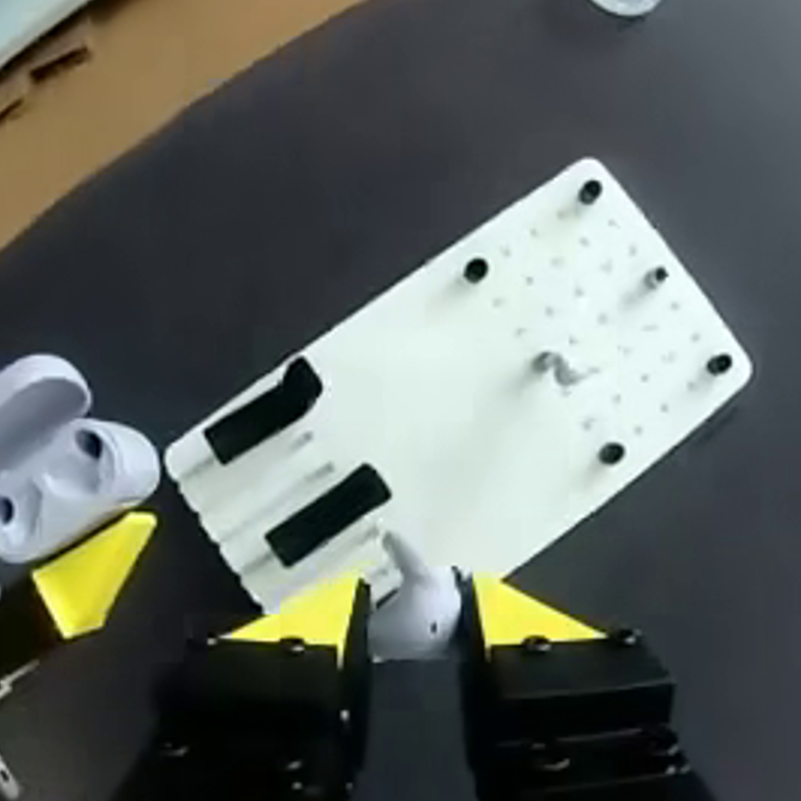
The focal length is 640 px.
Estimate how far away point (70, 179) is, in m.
1.160
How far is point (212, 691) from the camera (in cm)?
7.4
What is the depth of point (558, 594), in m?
0.319
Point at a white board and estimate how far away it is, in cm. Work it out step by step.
Position in the image: (504, 359)
Opposite edges: (377, 300), (546, 545)
Size in pixels = √((546 - 377)² + (545 - 300)²) = 298 px
Physical size ≈ 15.7 cm
Depth = focal length · physical size / size in pixels = 640 · 15.7 / 298 = 33.7 cm
